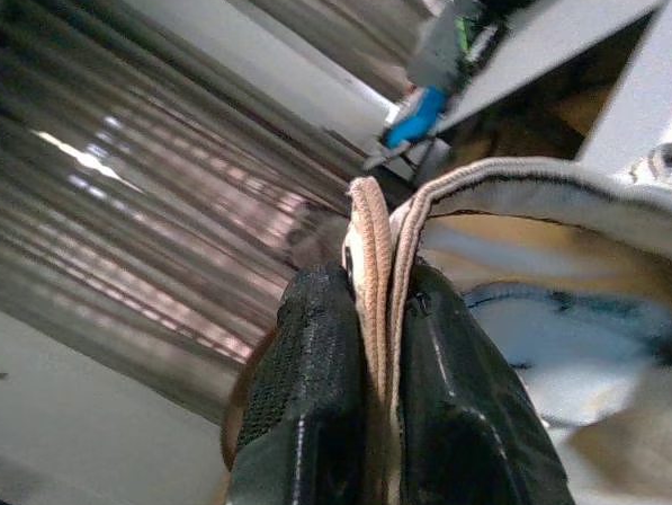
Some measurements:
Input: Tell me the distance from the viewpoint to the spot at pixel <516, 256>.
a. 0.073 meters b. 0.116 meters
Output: b. 0.116 meters
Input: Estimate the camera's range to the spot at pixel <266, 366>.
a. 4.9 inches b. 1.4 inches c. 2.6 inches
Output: c. 2.6 inches
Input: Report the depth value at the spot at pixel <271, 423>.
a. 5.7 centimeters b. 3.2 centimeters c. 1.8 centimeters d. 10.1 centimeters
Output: a. 5.7 centimeters
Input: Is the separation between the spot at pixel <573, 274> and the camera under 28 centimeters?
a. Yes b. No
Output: a. Yes
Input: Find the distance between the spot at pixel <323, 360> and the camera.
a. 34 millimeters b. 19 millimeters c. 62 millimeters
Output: c. 62 millimeters
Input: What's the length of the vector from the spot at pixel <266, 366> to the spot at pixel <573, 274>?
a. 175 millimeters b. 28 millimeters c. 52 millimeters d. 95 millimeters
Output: d. 95 millimeters
